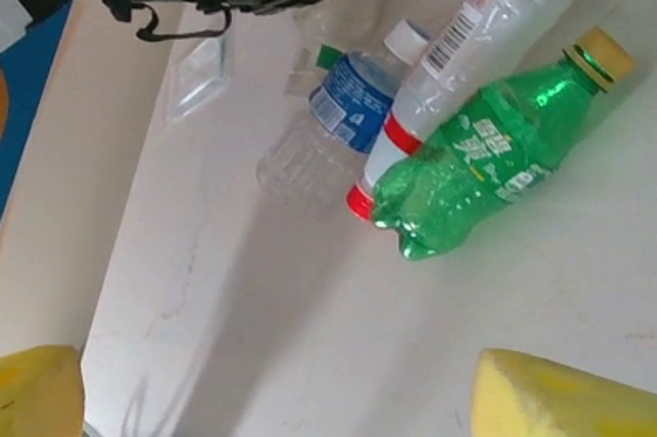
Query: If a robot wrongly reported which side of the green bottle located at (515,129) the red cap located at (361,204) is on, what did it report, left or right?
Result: right
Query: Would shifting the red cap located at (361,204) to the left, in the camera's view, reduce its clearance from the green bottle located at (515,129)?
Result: no
